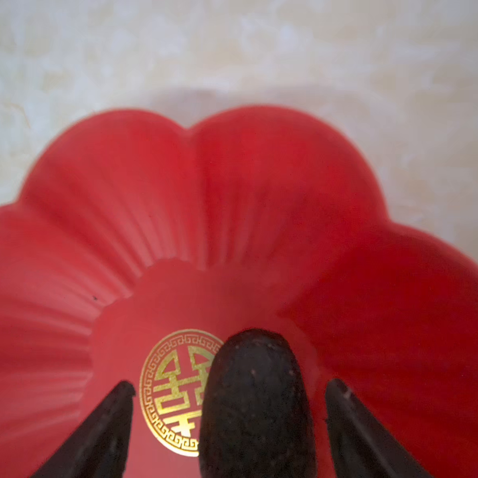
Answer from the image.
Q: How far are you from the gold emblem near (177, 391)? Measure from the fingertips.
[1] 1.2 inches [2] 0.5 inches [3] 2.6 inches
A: 3
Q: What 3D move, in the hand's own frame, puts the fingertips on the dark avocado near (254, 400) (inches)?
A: Right: 0.4 inches, down: 0.2 inches and forward: 0.1 inches
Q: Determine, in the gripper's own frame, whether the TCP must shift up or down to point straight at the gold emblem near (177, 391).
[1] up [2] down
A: 2
